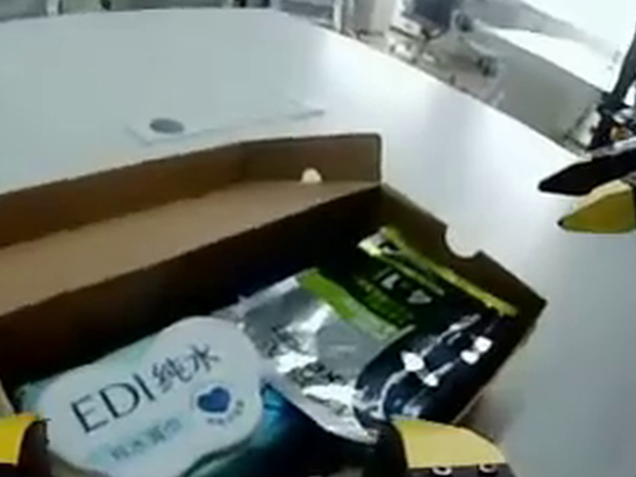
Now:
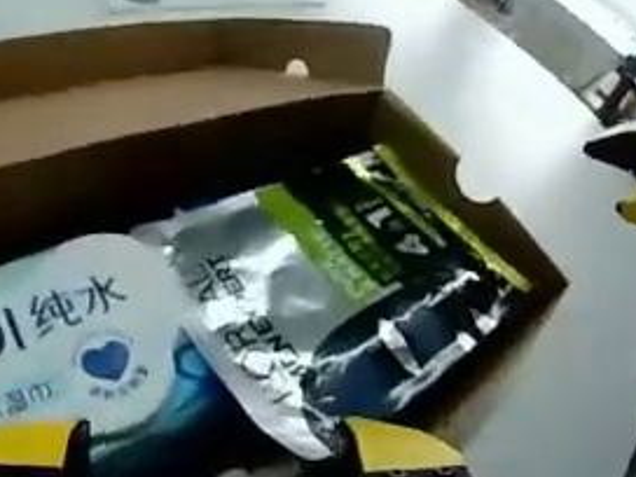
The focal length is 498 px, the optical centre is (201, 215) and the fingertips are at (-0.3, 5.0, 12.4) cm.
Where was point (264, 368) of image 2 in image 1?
[325, 395]
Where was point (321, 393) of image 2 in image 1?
[368, 408]
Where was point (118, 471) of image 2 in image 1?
out of view
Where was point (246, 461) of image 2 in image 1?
[322, 469]
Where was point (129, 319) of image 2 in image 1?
[225, 372]
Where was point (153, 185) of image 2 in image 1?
[221, 280]
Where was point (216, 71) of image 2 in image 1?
[247, 186]
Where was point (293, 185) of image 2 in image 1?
[323, 268]
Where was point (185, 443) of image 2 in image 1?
[276, 454]
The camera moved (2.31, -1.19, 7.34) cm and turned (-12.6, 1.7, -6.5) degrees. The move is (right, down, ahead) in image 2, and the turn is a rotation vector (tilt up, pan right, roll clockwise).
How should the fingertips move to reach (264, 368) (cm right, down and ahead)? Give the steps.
Same point in image 1: (325, 395)
Lens distortion: too large to triangulate
Depth by eye: about 16.5 cm
Right of the camera: about 2.2 cm
Down from the camera: about 5.3 cm
Offset = (right, down, depth) - fingertips = (2.2, 5.3, 16.5) - (-0.3, 5.0, 12.4) = (2.5, 0.3, 4.1) cm
Is that point where the fingertips would close? no
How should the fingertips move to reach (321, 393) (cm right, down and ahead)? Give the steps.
Same point in image 1: (368, 408)
Lens distortion: too large to triangulate
Depth by eye: about 15.9 cm
Right of the camera: about 4.1 cm
Down from the camera: about 6.1 cm
Offset = (right, down, depth) - fingertips = (4.1, 6.1, 15.9) - (-0.3, 5.0, 12.4) = (4.4, 1.1, 3.5) cm
Is that point where the fingertips would close? no
